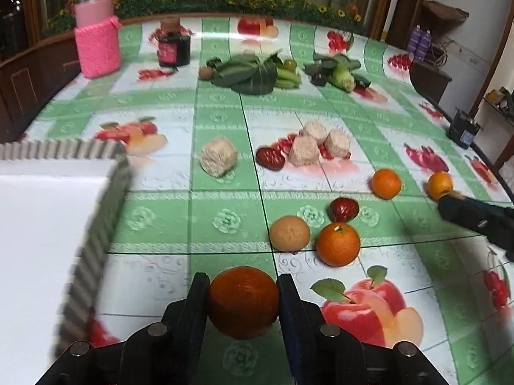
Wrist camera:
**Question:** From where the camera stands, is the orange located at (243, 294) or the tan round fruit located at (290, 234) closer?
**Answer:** The orange.

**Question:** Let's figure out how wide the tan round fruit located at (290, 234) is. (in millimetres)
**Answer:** 28 millimetres.

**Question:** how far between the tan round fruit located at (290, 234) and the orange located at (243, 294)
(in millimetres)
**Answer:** 77 millimetres.

